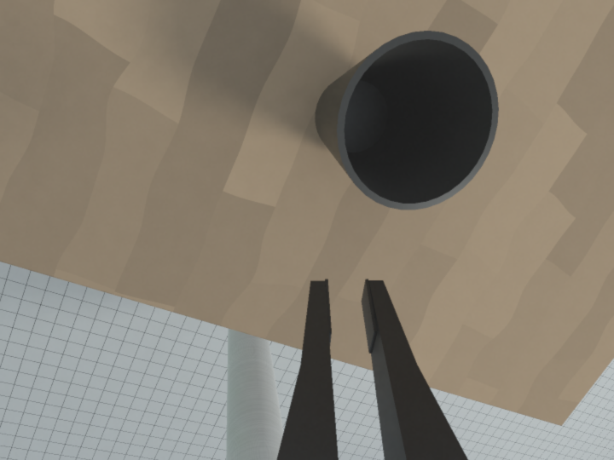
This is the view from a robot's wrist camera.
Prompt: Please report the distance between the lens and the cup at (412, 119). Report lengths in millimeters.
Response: 216 millimeters.

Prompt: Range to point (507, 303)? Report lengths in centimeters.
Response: 31.8 centimeters.

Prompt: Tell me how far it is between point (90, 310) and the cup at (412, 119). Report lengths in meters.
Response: 1.036 meters.

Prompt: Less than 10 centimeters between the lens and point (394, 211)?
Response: Nope.

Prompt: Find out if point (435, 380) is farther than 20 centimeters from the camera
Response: Yep.

